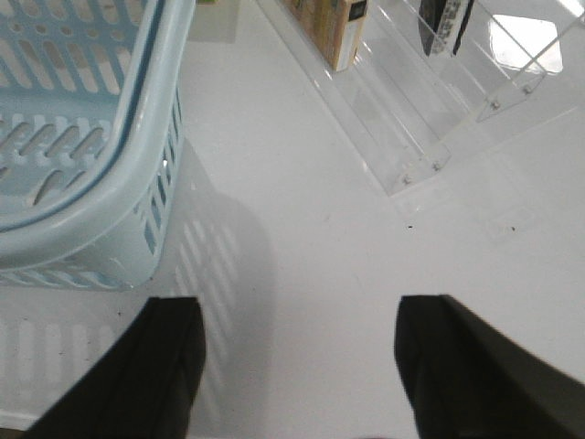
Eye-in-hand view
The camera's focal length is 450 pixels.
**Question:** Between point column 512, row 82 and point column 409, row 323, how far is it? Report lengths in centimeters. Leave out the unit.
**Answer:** 27.9

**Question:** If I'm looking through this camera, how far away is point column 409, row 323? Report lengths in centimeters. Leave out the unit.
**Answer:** 10.4

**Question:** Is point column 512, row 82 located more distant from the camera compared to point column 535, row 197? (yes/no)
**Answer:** no

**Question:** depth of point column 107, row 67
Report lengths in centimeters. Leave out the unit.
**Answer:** 37.6

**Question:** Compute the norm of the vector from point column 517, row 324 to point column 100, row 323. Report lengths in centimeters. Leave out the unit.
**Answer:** 31.6

